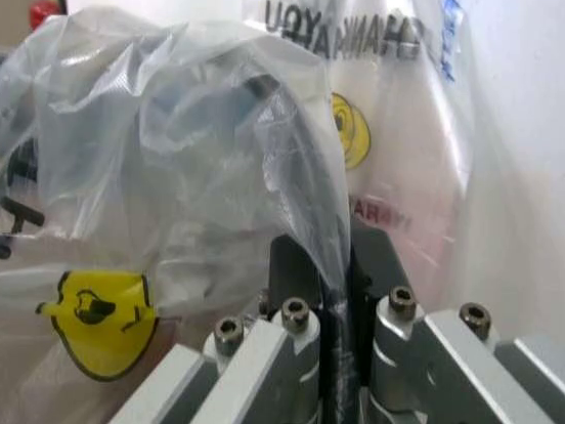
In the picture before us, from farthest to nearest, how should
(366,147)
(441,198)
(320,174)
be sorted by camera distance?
(366,147), (441,198), (320,174)

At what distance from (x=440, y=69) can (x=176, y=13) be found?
483 millimetres

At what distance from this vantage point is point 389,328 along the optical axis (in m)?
0.083

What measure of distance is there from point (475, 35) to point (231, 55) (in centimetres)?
34.1

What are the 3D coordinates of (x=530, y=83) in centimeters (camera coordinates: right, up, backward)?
(25.4, 9.8, -33.7)

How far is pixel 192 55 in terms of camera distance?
0.421 ft

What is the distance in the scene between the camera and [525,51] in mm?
335

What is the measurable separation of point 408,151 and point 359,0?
0.491 ft

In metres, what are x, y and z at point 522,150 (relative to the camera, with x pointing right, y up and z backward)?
(0.255, 0.049, -0.349)

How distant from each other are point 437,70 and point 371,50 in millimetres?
75

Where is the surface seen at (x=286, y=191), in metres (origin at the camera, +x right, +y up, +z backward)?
(0.001, 0.005, -0.110)

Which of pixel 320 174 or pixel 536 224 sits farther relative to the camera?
pixel 536 224

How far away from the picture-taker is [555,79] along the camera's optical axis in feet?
1.069

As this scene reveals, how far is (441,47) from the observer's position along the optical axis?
324 mm

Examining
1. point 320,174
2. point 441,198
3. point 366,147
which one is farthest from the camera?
point 366,147

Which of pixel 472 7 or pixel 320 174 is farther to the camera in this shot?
pixel 472 7

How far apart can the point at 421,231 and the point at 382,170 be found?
6.4 centimetres

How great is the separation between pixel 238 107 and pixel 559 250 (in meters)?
0.382

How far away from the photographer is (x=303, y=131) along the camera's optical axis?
111 millimetres

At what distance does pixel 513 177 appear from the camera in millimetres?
357

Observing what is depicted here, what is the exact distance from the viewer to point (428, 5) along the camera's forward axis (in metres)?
0.335

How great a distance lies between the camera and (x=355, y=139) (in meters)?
0.385

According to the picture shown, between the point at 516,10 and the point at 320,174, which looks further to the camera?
the point at 516,10
